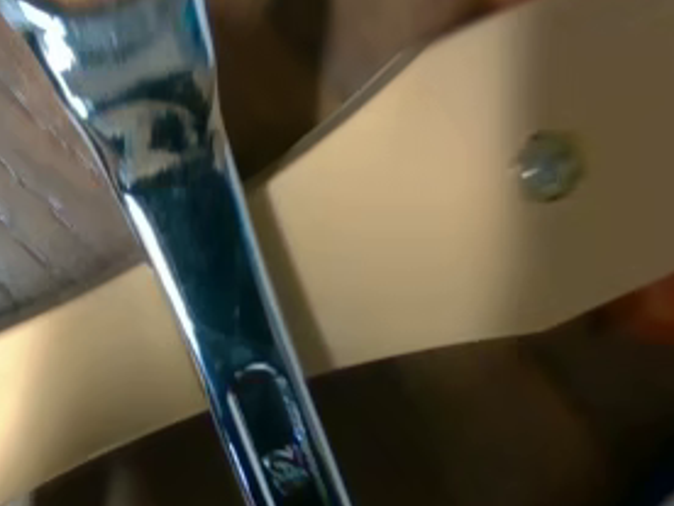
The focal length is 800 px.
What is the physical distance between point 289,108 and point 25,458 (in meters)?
0.052

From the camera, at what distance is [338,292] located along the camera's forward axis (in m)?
0.086

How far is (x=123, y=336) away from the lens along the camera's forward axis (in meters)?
0.081

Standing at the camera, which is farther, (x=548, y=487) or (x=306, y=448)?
(x=548, y=487)

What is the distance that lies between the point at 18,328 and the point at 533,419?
7.0 cm

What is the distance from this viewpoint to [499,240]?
89 millimetres

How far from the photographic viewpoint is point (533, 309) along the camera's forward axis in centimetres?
9.1

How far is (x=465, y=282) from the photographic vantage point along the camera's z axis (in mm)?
89

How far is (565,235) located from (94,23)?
0.176 ft

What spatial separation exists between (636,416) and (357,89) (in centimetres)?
5.9

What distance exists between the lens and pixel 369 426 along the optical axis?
0.106m

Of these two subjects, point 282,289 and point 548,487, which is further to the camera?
point 548,487

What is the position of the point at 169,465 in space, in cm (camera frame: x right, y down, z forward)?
(-2.2, 2.8, 10.1)

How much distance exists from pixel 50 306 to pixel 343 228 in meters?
0.032

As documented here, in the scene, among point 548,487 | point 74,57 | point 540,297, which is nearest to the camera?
point 74,57

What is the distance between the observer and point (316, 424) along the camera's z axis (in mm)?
81

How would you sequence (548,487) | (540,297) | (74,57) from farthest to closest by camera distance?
(548,487), (540,297), (74,57)

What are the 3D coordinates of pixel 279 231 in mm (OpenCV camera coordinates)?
(-6, -2, 83)

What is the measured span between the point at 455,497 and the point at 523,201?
0.145 feet

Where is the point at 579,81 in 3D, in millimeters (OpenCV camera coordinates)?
(25, -18, 89)

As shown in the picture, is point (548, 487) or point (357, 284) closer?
point (357, 284)

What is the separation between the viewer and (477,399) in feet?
0.359

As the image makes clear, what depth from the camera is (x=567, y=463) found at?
0.373 ft
